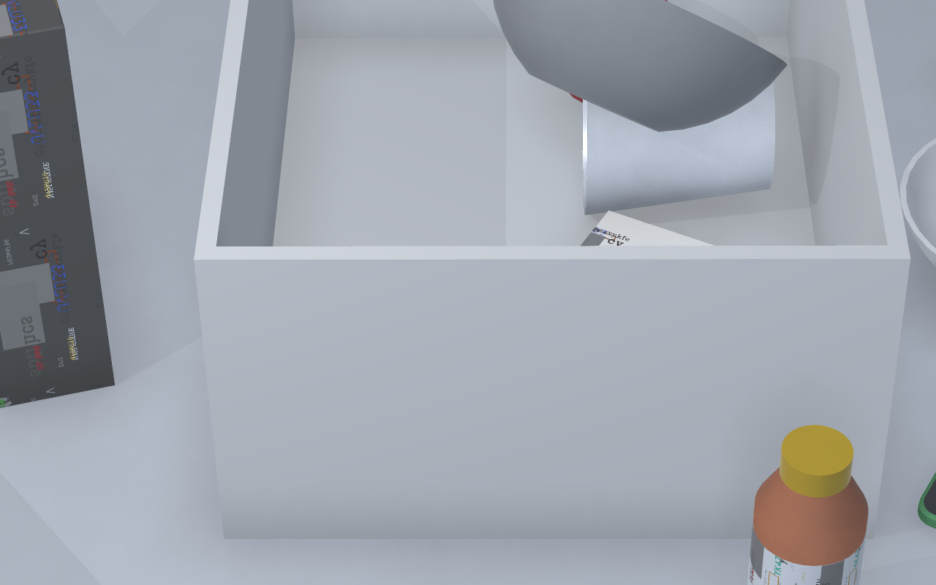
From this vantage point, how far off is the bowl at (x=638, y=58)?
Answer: approx. 1189 millimetres
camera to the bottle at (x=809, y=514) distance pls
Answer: approx. 1080 millimetres
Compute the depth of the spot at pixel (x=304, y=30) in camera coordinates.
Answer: approx. 1485 millimetres
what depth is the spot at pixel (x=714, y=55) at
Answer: approx. 1192 millimetres
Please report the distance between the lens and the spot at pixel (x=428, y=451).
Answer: approx. 1158 millimetres
